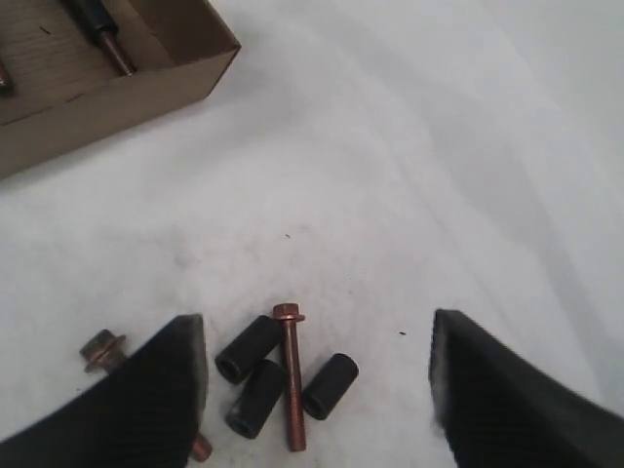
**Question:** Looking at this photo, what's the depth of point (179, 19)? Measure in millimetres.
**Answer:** 281

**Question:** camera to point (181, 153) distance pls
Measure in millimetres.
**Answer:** 278

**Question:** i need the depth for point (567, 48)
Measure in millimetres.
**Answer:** 558

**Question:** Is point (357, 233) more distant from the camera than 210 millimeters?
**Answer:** yep

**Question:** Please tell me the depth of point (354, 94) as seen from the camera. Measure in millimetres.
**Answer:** 388

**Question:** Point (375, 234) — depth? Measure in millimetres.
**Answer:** 339

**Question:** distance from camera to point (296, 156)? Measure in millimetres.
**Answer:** 327

